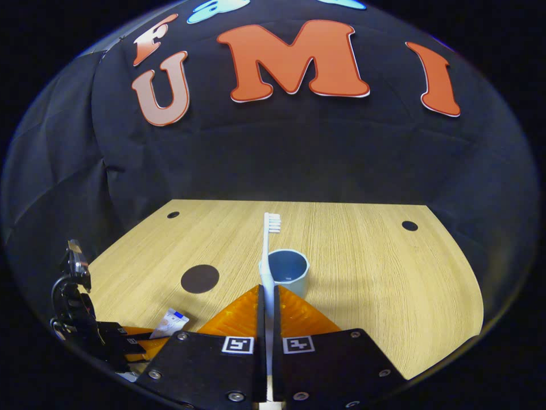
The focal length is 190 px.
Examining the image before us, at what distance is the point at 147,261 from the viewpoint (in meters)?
0.399

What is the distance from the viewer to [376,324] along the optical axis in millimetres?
197

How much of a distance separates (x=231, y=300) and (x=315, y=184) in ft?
1.423

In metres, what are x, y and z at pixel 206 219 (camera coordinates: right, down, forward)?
(-0.228, 0.056, 0.592)

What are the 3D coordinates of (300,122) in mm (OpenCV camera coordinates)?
(73, -241, 423)

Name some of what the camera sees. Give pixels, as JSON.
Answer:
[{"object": "toothbrush", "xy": [268, 273]}]

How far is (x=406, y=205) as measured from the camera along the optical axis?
20.08 inches

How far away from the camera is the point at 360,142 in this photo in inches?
16.43

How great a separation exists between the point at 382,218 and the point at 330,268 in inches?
10.41

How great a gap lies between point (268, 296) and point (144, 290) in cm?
37.5

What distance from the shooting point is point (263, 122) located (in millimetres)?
443

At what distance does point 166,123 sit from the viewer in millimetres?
488

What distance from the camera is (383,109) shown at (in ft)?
1.085

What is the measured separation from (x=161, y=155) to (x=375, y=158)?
741 mm

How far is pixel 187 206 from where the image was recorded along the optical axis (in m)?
0.708

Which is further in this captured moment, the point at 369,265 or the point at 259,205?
the point at 259,205

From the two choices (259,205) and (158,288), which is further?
(259,205)

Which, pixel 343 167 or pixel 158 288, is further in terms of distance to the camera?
pixel 343 167
